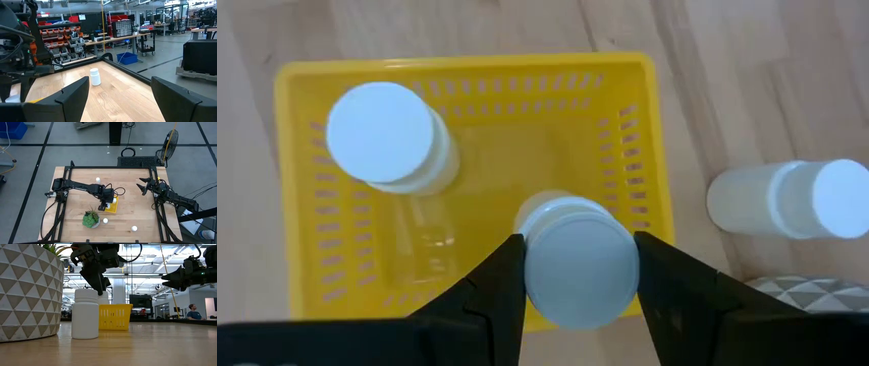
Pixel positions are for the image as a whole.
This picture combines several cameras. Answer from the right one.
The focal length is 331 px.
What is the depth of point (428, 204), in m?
0.18
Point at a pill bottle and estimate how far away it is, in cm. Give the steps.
Position in the image: (580, 263)
Endpoints: (570, 196), (591, 328)
Size in pixels = sqrt((591 - 570)**2 + (328 - 196)**2) = 134 px
Physical size ~ 4.2 cm
Depth = focal length * physical size / size in pixels = 331 * 4.2 / 134 = 10.4 cm
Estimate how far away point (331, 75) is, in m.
0.12
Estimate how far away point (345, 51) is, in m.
0.18
